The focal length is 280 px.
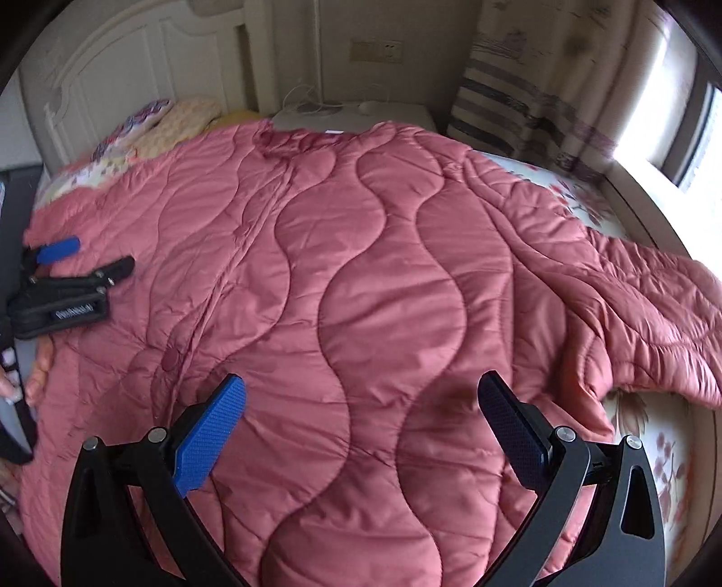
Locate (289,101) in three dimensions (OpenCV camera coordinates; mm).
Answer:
(-267, -717, 802)

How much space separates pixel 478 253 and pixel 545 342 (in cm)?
7.4

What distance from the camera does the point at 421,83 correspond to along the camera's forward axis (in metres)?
0.739

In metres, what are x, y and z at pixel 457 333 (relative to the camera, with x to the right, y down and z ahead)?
(0.050, 0.019, 0.140)

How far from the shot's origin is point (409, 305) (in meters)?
0.151

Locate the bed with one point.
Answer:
(654, 451)

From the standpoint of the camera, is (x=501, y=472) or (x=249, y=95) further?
(x=249, y=95)

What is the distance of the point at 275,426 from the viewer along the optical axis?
114 mm

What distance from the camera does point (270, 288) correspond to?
15.9 centimetres

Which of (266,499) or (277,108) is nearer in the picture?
(266,499)

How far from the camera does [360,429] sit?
0.115 metres

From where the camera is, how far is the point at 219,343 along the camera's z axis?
137 millimetres

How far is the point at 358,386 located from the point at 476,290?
88 millimetres

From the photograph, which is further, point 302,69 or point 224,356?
point 302,69

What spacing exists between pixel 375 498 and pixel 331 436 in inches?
1.37

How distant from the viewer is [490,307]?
149 mm

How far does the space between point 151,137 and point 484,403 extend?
1.009m

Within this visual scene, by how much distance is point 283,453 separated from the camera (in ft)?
0.351
